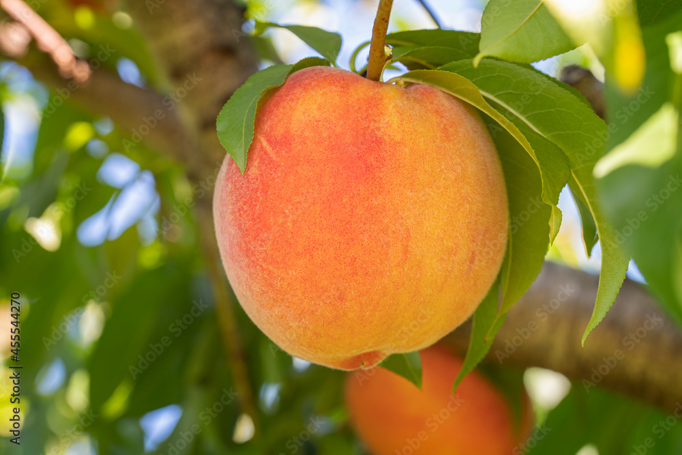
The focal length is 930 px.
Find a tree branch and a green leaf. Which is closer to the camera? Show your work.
Tree branch: at (120, 105), depth ≈ 39.6 cm
Green leaf: at (565, 134), depth ≈ 22.6 cm
Compare the depths: 22.6 < 39.6
Closer: green leaf
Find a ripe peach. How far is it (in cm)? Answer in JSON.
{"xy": [361, 216], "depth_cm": 22.2}
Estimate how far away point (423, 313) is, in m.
0.23
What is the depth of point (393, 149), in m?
0.23
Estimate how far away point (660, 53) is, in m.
0.19
